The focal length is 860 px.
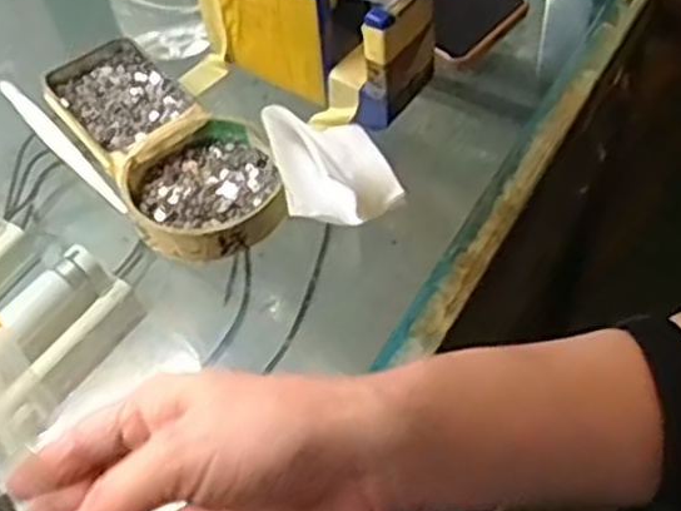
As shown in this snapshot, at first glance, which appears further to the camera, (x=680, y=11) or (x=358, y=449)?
(x=680, y=11)

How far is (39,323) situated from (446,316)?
11.33 inches

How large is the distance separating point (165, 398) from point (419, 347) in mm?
140

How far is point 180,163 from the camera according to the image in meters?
0.474

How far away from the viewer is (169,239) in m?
0.430

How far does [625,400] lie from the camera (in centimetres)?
31.2

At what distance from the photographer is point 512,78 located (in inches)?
29.06

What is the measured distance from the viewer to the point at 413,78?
0.462 m

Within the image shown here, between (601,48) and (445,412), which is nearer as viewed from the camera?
(445,412)

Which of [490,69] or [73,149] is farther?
[490,69]

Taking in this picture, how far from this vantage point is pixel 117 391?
610 millimetres

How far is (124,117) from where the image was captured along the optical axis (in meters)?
0.502

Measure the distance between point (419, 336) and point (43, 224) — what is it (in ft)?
1.292

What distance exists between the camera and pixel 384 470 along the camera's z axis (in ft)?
0.963

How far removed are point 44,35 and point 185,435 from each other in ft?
2.688

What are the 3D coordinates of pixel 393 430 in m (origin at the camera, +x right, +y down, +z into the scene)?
(0.018, 0.058, 0.292)

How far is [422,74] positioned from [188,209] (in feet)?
0.478

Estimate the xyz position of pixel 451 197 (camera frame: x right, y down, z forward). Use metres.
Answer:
(0.113, -0.059, 0.875)

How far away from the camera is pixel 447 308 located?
42.1 cm

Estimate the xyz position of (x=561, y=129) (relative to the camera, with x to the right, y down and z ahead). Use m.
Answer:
(0.124, -0.071, 0.480)

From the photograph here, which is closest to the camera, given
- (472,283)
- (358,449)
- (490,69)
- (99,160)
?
(358,449)

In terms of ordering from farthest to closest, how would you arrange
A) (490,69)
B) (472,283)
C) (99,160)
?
(490,69), (99,160), (472,283)

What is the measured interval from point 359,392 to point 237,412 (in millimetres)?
41
